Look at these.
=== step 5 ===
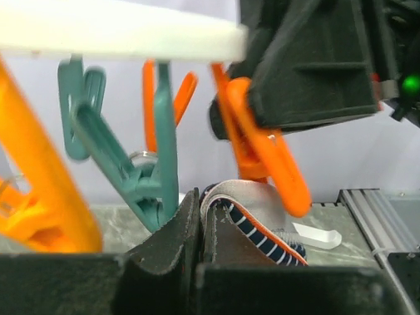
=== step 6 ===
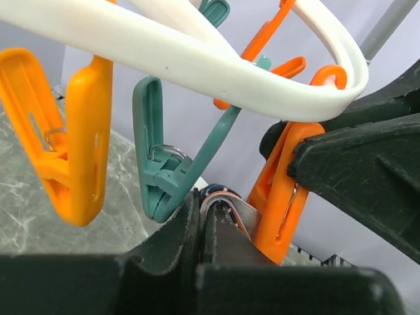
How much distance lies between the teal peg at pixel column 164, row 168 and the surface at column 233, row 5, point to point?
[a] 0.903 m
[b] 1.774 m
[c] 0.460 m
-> c
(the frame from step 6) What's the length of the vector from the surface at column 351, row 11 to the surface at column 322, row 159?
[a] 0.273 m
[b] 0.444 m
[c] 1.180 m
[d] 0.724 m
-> b
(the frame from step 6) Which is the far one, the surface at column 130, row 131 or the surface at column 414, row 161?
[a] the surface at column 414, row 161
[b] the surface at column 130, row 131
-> b
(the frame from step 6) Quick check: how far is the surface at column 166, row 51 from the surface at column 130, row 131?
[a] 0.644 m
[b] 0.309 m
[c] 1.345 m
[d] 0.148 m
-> a
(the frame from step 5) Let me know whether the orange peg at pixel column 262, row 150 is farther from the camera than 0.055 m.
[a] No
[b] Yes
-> b
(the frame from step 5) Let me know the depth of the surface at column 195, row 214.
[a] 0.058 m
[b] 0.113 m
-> b
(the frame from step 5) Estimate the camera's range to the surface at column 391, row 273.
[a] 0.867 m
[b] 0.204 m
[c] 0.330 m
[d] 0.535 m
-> d
